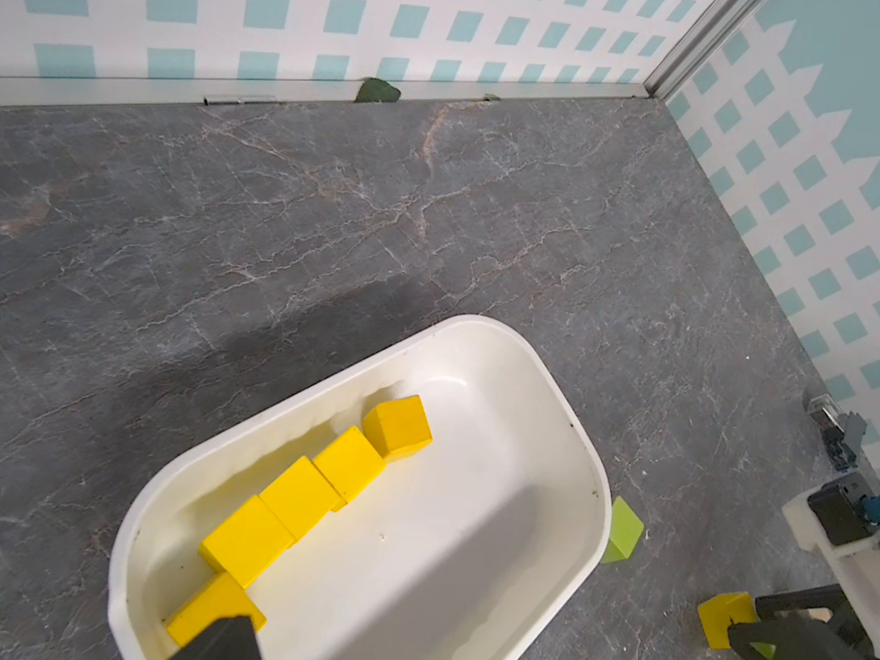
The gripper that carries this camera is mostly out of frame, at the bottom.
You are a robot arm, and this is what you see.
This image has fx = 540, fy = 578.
**Does the white tray @ <431, 578> appear on the left or right relative to the tool tip?
1: left
2: right**
1: left

**how far forward must the claw go to be level with the white tray @ <431, 578>
1: 69.5 cm
2: 34.3 cm
3: 16.9 cm
4: 141.0 cm**
3: 16.9 cm

